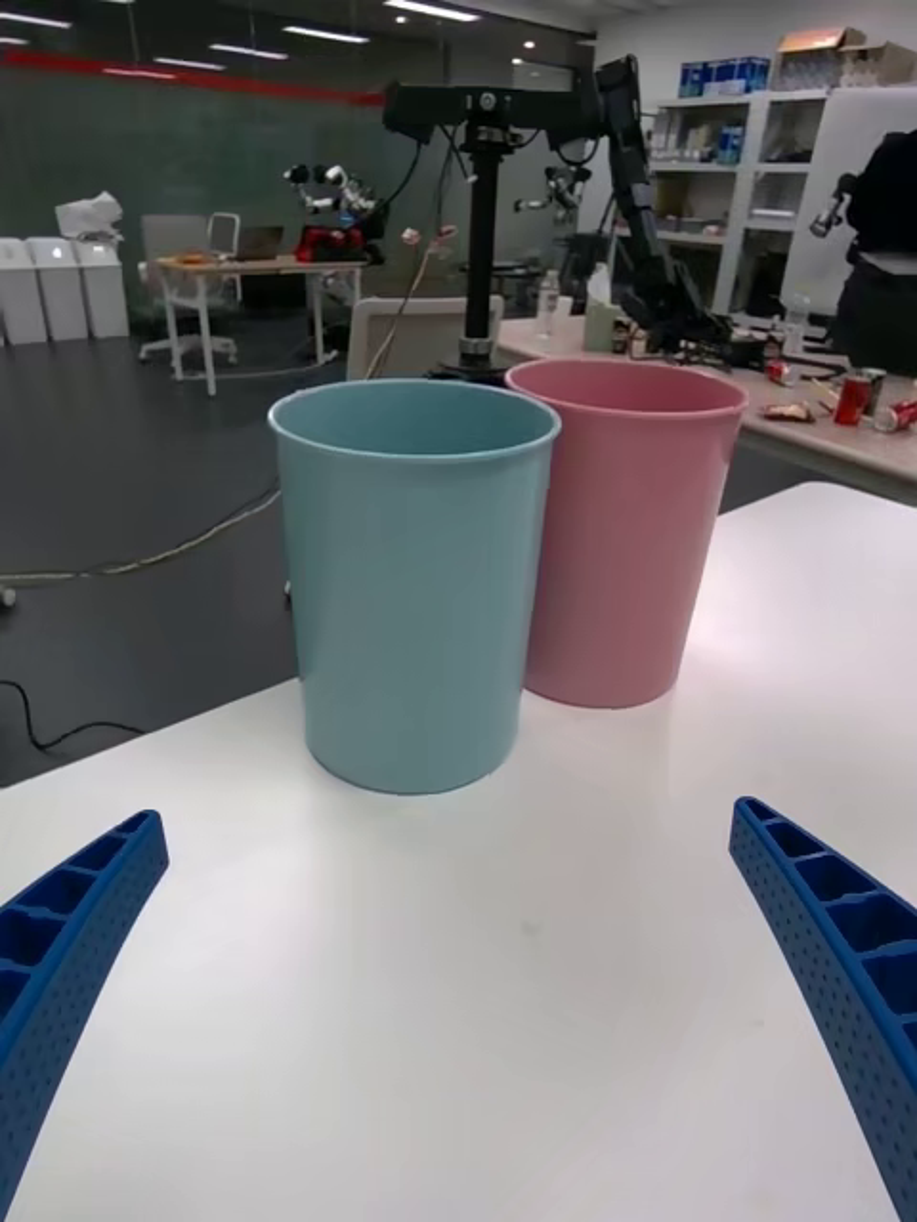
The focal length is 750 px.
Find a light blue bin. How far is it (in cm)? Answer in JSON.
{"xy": [409, 573], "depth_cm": 38.8}
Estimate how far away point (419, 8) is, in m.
6.524
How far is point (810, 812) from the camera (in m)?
0.461
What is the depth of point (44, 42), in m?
5.421
